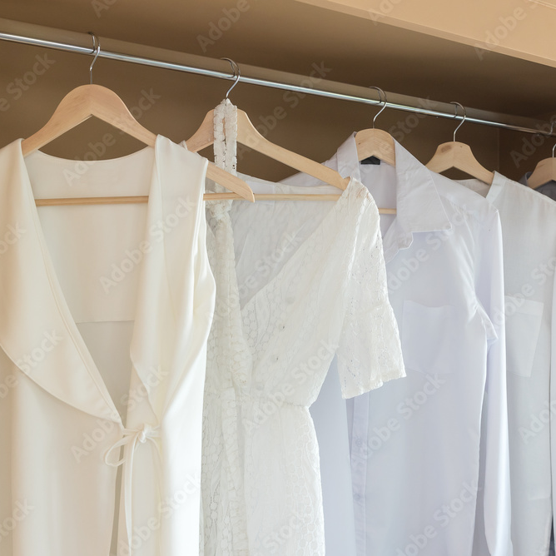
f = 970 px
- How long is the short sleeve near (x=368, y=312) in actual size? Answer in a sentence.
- It comes to about 0.37 m.
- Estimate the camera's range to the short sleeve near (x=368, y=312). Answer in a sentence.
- The camera is 1.78 m from the short sleeve near (x=368, y=312).
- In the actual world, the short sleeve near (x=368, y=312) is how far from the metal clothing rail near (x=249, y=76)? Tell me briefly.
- Around 0.52 m.
